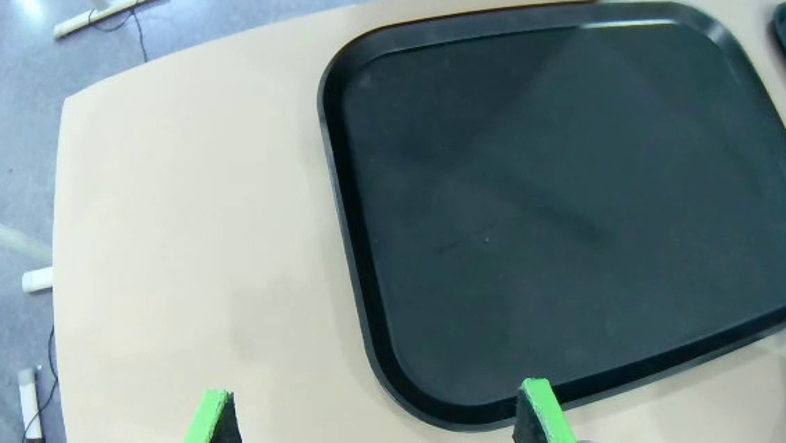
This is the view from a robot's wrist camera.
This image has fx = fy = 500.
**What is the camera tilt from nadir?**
approx. 19 deg

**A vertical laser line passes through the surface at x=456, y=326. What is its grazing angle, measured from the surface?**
approx. 89 deg

